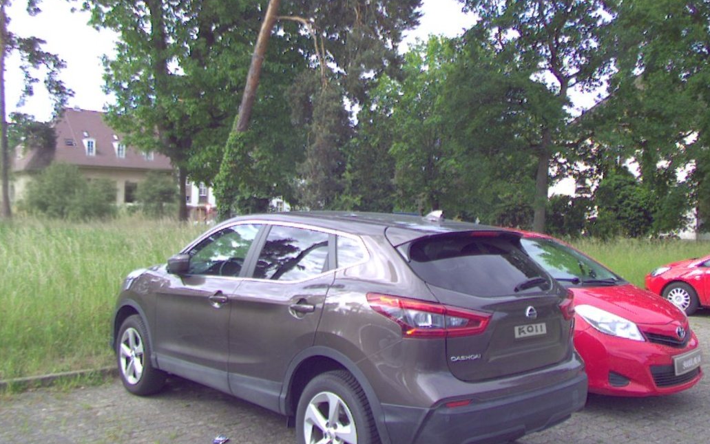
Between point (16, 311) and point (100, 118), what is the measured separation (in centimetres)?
2730

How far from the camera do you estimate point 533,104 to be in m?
31.8

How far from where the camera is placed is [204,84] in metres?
30.2

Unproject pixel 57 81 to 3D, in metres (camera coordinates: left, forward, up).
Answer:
(18.61, 42.01, 8.43)

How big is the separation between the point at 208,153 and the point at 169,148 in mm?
2484

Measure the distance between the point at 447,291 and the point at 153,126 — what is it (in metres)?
32.8

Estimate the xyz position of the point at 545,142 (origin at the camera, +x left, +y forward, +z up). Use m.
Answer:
(-10.02, 36.73, 4.06)

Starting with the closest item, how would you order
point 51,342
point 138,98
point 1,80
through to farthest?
point 51,342 < point 138,98 < point 1,80

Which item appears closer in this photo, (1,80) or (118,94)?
(118,94)

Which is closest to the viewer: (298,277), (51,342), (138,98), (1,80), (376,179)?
(298,277)

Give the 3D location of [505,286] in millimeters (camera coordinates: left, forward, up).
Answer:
(-853, 3947, -353)

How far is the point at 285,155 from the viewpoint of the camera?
36.8 meters

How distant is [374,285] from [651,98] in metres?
32.1

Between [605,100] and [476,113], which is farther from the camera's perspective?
[476,113]

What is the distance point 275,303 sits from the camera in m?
4.37

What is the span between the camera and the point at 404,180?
2566 inches

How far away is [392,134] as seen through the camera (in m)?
58.1

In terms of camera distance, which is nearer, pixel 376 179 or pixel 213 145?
pixel 213 145

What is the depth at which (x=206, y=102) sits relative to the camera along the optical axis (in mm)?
34716

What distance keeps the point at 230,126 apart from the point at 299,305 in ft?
88.4

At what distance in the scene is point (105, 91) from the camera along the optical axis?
32.7m

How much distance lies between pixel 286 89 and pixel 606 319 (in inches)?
928

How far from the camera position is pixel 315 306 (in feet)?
13.6
